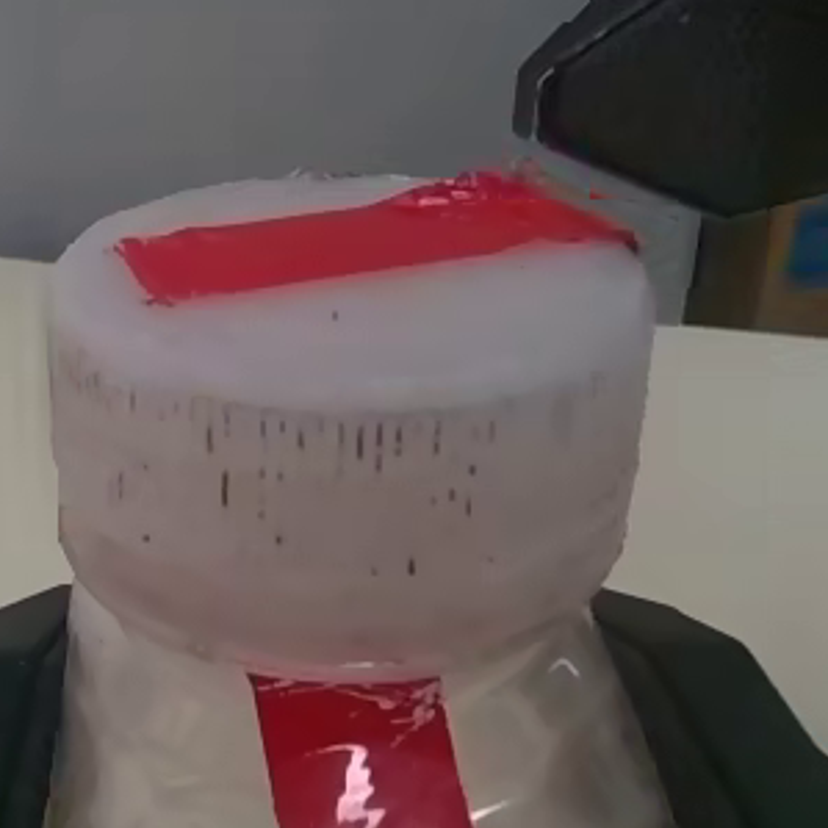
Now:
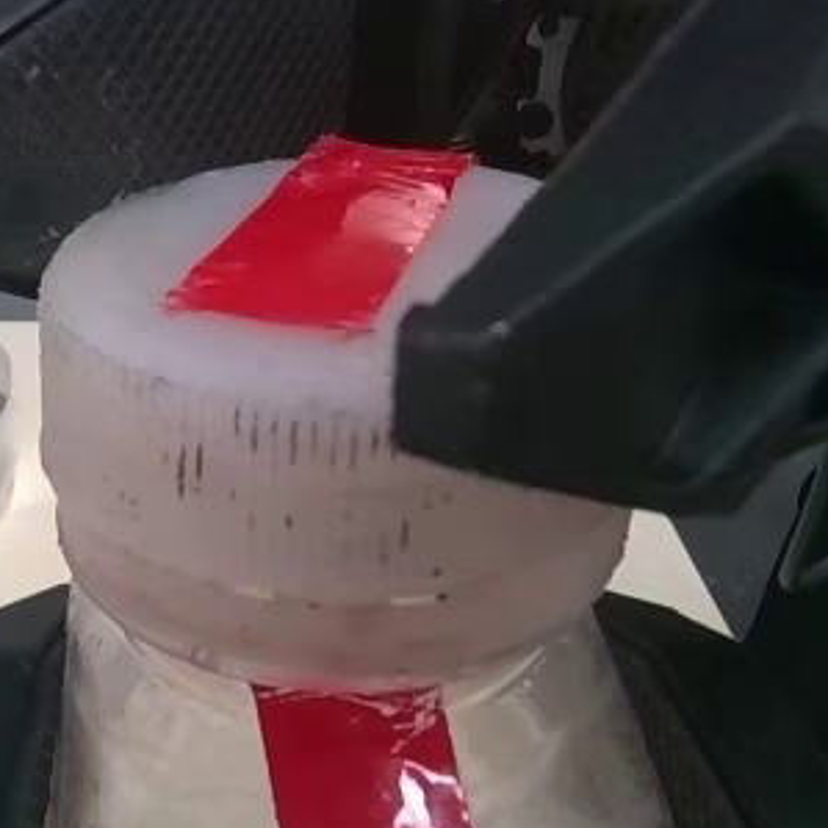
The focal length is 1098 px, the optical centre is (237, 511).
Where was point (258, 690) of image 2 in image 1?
moved
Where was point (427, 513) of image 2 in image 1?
moved
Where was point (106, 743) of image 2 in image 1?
moved
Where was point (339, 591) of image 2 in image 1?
moved
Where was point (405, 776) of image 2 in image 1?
moved
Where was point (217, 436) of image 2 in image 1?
moved
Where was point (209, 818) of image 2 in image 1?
moved
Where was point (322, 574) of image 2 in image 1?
moved
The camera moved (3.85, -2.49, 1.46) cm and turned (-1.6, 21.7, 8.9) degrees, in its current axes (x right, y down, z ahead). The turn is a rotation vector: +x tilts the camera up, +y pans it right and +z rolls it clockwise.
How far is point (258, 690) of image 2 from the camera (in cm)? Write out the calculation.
In image 1: it moved, so can't triangulate
Depth ~ 6.7 cm
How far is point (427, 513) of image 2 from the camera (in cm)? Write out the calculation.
In image 1: it moved, so can't triangulate
Depth ~ 5.8 cm
